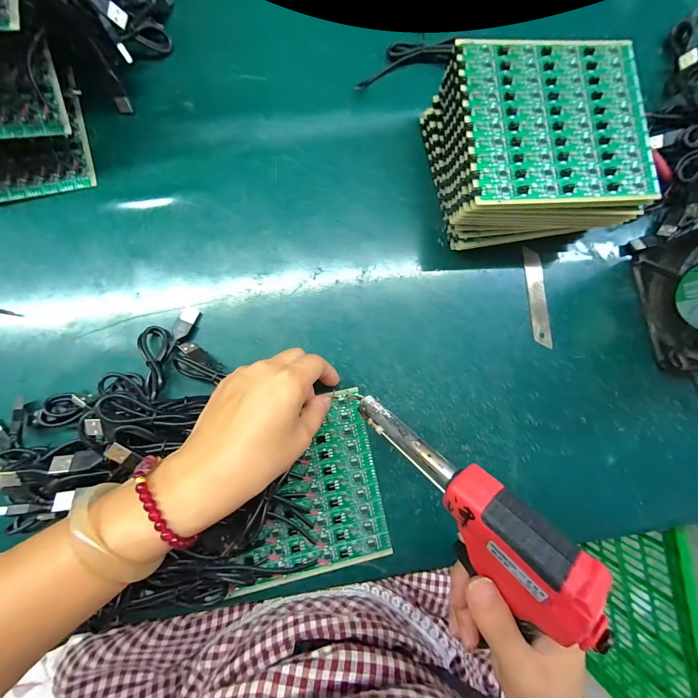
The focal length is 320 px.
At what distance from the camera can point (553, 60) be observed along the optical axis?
26.5 centimetres

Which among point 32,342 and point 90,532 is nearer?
point 90,532

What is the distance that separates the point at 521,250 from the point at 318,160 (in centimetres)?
21.9

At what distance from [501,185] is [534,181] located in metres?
0.028

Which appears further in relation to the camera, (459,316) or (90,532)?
(459,316)

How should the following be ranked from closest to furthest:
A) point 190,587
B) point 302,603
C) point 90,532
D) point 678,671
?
point 90,532 < point 190,587 < point 302,603 < point 678,671

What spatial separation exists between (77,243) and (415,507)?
0.381 m

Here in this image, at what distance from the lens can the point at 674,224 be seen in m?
0.322

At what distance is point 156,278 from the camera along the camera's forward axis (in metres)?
0.290

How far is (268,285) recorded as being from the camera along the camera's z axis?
11.66 inches

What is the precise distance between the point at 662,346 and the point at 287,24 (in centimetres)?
50.0

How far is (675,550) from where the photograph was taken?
2.059 ft

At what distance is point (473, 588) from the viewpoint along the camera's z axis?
0.191 meters

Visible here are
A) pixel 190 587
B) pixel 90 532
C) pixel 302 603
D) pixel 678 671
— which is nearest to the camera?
pixel 90 532

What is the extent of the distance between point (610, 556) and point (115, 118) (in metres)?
1.237

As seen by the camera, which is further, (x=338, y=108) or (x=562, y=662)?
(x=338, y=108)

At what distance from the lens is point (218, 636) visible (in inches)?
12.16

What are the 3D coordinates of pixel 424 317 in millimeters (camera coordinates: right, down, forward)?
(72, -30, 305)

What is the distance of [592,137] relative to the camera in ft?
0.854

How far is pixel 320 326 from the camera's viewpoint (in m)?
0.296

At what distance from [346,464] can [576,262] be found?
302 millimetres

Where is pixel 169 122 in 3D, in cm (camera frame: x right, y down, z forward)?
(-17.1, -21.6, 30.6)

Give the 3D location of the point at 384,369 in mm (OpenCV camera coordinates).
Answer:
(33, 19, 294)
